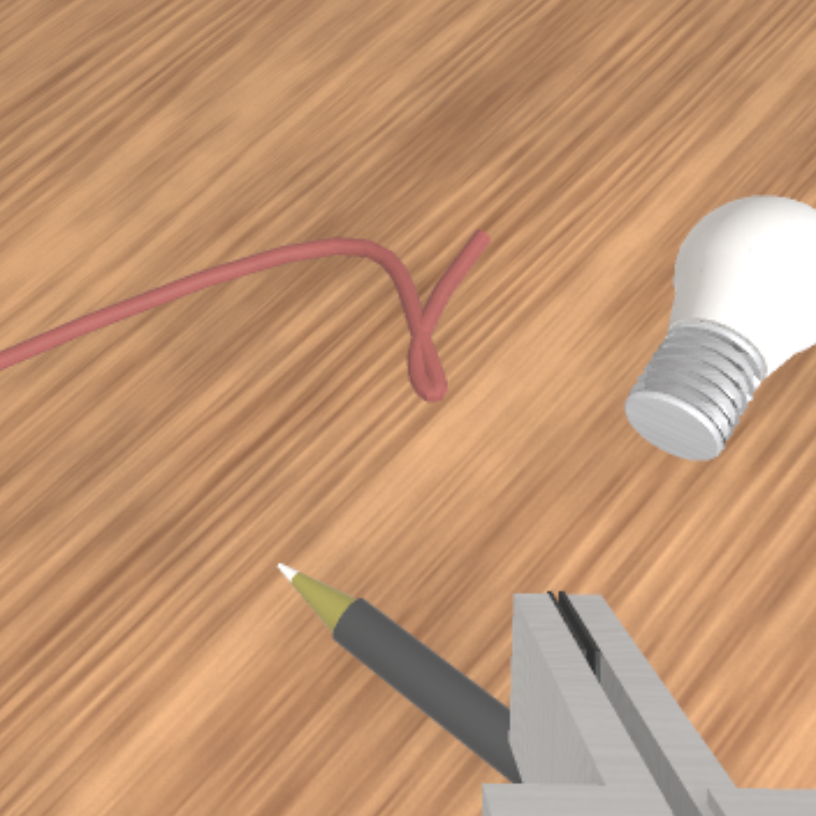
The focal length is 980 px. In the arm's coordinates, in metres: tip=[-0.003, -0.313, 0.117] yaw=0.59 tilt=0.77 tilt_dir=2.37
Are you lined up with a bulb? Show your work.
Bulb: at (738, 318)
Going straight down, the gripper lands at: (556, 814)
Gap right in the image: about 0.057 m
Gap up in the image: about 0.105 m
Image right, in the arm's axes = (cos(yaw), sin(yaw)) = (cos(0.59), sin(0.59)) = (0.831, 0.556)
Image up, in the arm's axes = (-sin(yaw), cos(yaw)) = (-0.556, 0.831)
Move = gap right * image right + gap up * image up = 0.057 * (0.831, 0.556) + 0.105 * (-0.556, 0.831) = (-0.011, 0.119) m
Target = tip + move = (-0.003, -0.313) + (-0.011, 0.119) = (-0.014, -0.194) m
Length of the move = sqrt((-0.011)^2 + 0.119^2) = 0.120 m
Lined up (within 0.02 m)? 0.120 >= 0.02, so no
